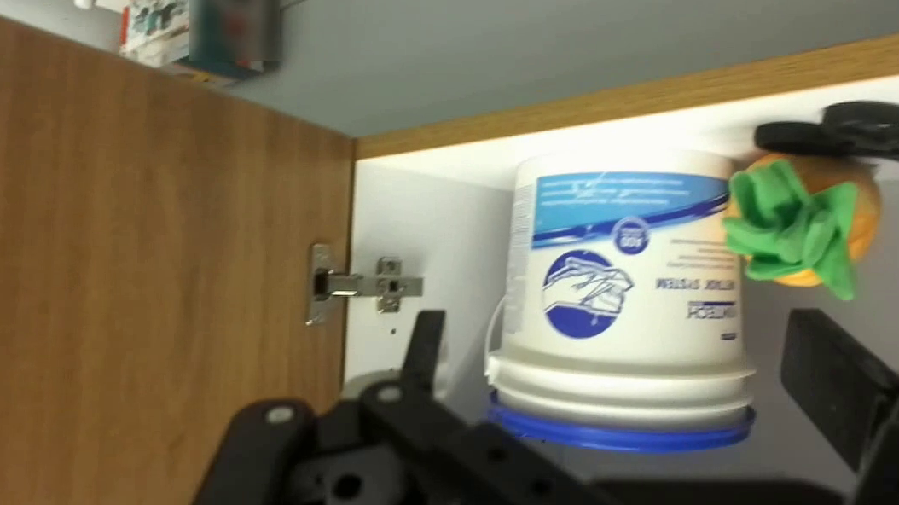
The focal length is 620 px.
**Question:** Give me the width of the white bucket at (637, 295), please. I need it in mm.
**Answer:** My estimate is 169 mm.

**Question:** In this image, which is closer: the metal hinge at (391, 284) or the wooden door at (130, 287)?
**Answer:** The wooden door, I think.

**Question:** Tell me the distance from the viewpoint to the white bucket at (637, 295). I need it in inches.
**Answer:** Around 15.3 in.

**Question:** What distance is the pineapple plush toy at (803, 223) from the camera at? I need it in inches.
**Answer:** 12.2 in, roughly.

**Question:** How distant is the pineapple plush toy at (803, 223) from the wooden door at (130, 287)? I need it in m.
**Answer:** It's about 0.341 m.

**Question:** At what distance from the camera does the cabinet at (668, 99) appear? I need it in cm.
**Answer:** Roughly 31.9 cm from the viewpoint.

